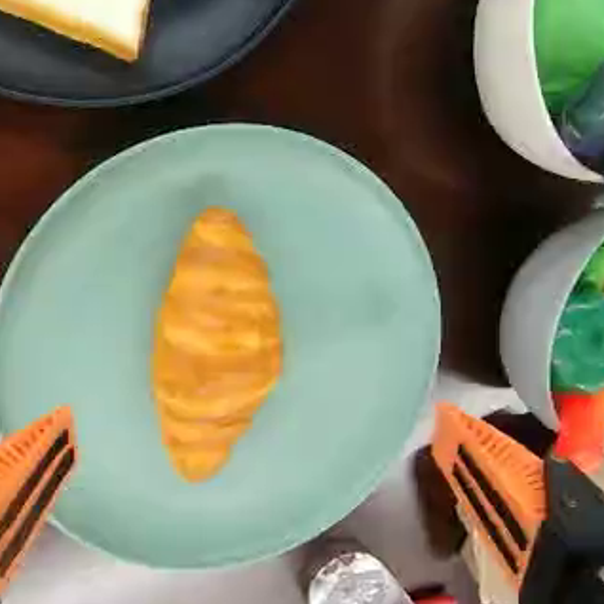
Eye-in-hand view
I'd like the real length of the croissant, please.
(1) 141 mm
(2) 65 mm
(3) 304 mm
1
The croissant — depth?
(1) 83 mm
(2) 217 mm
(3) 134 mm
2
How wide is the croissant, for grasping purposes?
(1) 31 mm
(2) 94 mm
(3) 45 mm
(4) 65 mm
4
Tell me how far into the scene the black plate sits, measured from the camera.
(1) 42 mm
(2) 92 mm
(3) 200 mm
3
